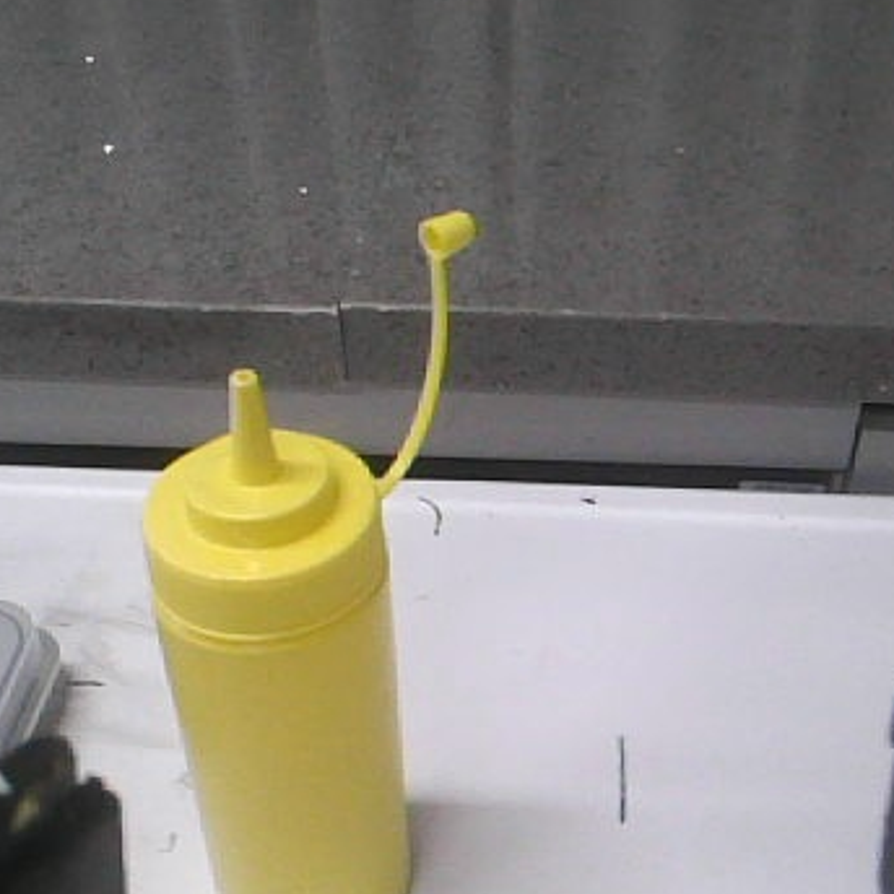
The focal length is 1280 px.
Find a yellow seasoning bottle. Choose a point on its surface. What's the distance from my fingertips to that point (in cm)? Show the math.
Where the fingertips would meet: at (501, 820), depth ≈ 11.7 cm
Yellow seasoning bottle: at (263, 518), depth ≈ 30.6 cm
Forward = object depth - fingertip depth = 30.6 - 11.7 = 18.9 cm
Right of the fingertips ≈ -5.2 cm
Down from the fingertips ≈ -2.0 cm
Straight-line distance = √(forward² + right² + down²) = √(18.9² + (-5.2)² + (-2.0)²) = 19.7 cm
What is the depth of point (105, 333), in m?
0.548
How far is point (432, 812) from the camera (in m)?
0.445
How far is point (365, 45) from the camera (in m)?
0.776
